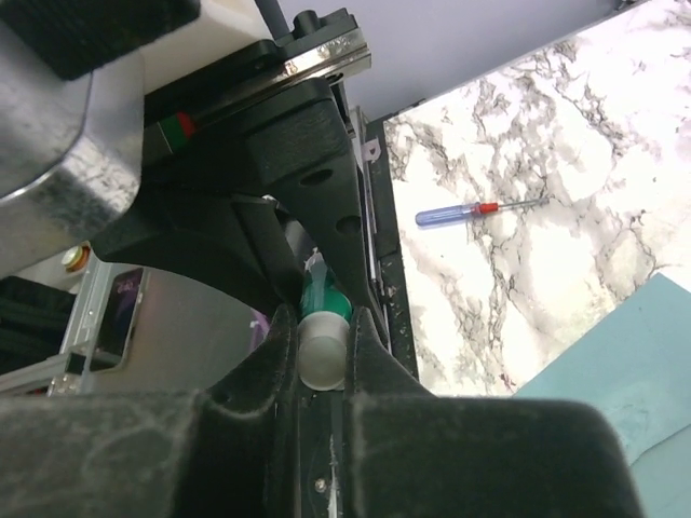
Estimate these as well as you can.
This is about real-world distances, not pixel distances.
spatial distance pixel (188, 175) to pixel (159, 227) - 1.5 centimeters.
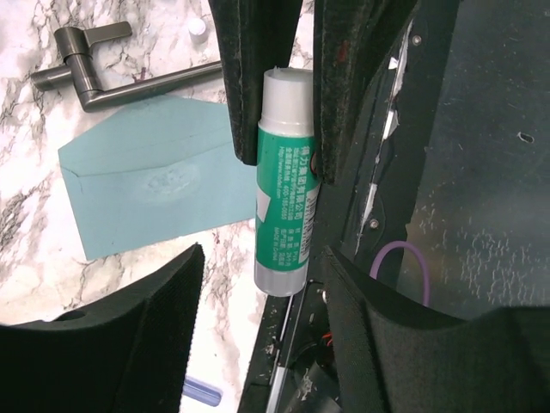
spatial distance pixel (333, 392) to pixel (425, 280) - 21.7 centimeters.
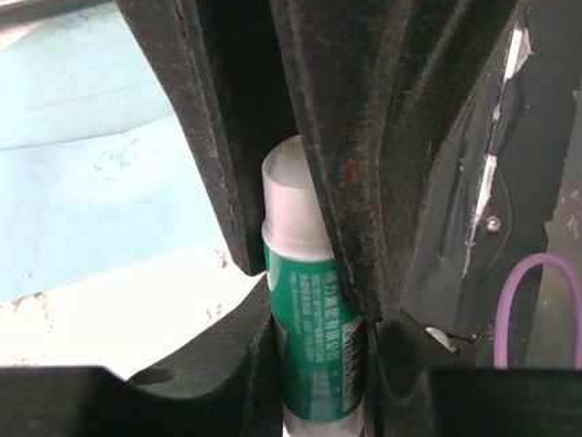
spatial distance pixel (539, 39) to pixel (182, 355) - 37.8 centimeters.
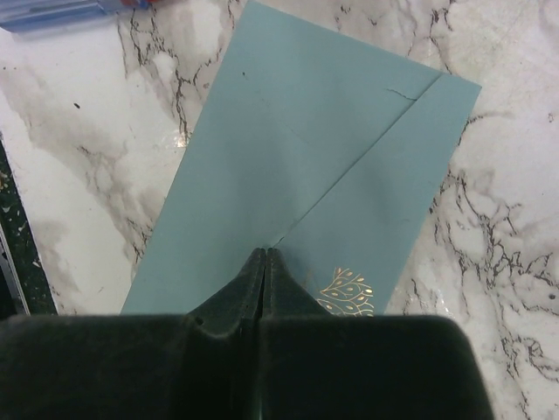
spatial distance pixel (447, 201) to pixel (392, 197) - 2.4 centimeters.
